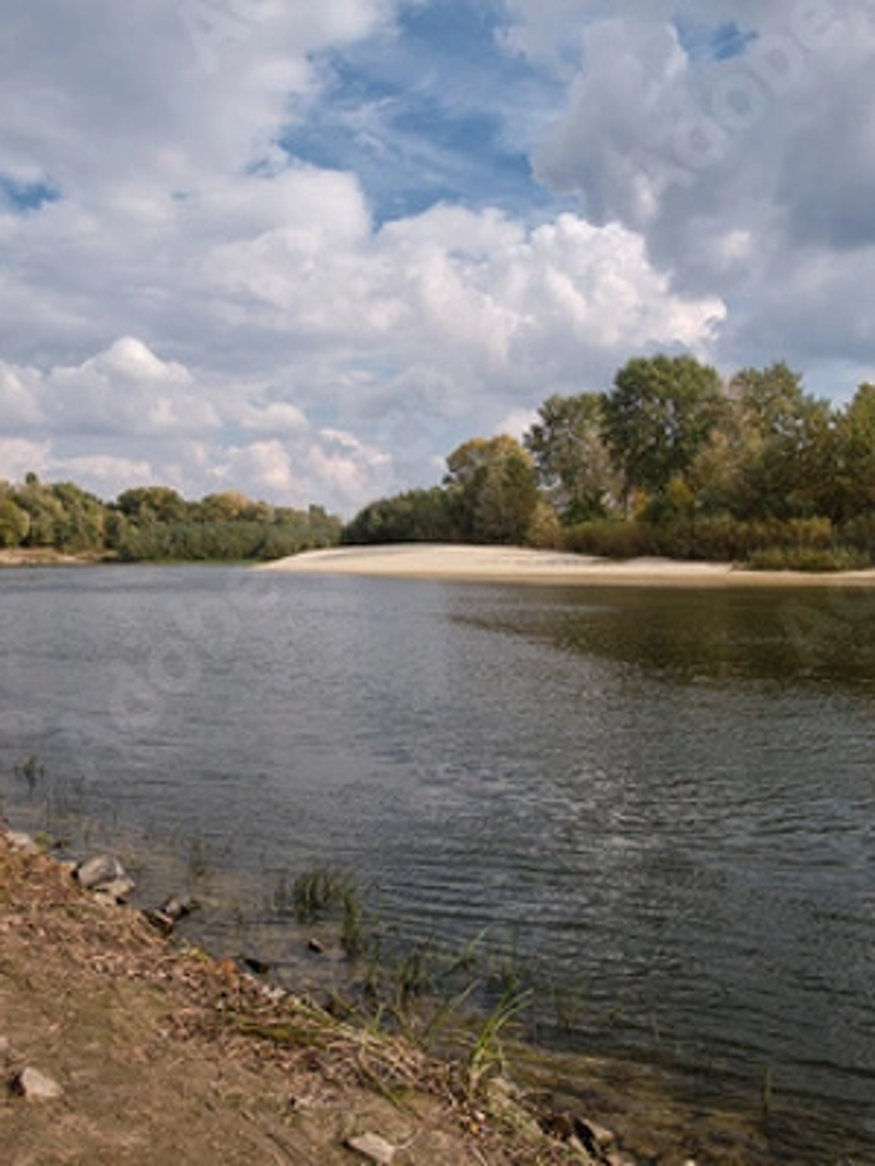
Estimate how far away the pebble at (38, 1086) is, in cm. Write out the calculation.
Edges: (17, 1072), (59, 1098)
Actual size ≈ 22.6 cm
Size in the image = √((59 - 17)² + (1098 - 1072)²) = 49 px
Focal length ≈ 1030 px
Depth = focal length · actual size / size in the image = 1030 · 22.6 / 49 = 475.1 cm
